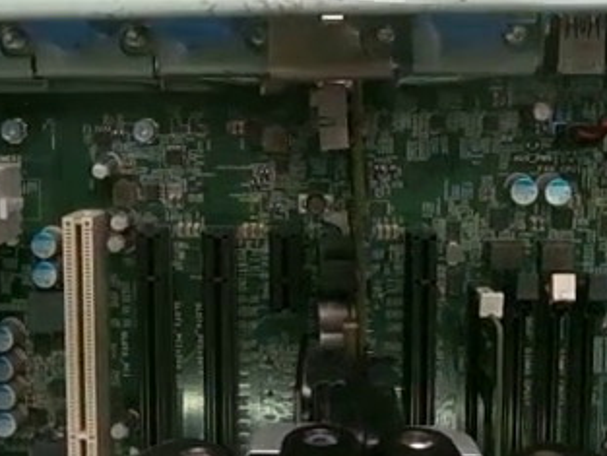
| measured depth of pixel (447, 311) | 23.9 centimeters |
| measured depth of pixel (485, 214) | 23.4 centimeters |
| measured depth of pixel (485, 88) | 22.7 centimeters |
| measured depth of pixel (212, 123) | 23.3 centimeters |
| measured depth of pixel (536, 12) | 8.1 centimeters |
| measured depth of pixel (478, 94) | 22.8 centimeters |
